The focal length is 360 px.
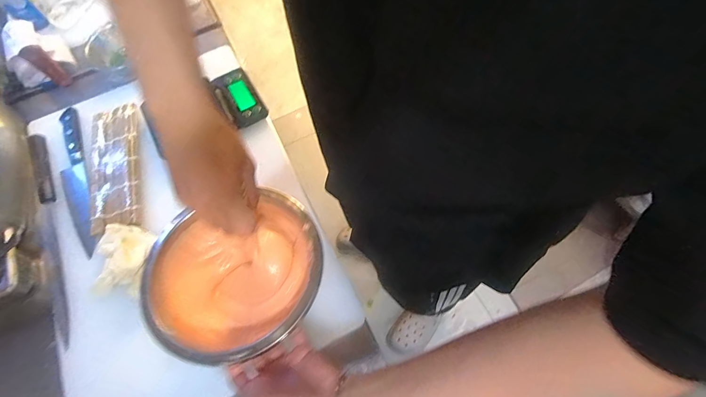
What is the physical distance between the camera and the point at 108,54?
0.763m

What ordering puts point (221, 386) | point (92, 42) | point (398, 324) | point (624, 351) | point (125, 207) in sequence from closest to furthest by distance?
point (624, 351) < point (221, 386) < point (125, 207) < point (92, 42) < point (398, 324)

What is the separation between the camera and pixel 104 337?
0.523 meters

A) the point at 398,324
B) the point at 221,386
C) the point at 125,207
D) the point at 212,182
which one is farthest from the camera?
the point at 398,324

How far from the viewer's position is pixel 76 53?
2.674ft

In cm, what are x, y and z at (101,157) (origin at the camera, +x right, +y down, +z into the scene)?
(-45.5, -7.4, 64.5)

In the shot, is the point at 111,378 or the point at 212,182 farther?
the point at 111,378

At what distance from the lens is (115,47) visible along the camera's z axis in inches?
30.29

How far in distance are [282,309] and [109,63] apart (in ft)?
2.264

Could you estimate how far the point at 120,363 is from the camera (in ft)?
1.683

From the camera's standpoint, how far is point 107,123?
67.9 centimetres

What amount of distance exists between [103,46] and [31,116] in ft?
0.675

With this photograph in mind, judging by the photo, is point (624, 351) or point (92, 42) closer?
point (624, 351)

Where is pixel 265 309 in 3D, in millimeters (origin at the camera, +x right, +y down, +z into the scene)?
(-115, 146, 467)

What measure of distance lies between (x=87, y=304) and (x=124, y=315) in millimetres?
64

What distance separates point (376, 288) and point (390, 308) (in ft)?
0.337

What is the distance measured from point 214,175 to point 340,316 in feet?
0.942

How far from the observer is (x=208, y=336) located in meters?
0.462

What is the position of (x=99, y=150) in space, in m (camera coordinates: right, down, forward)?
(-0.464, -0.088, 0.654)

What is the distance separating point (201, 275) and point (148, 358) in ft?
0.480

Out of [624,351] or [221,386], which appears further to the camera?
[221,386]

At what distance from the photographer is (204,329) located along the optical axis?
470 mm

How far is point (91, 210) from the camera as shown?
0.598 meters
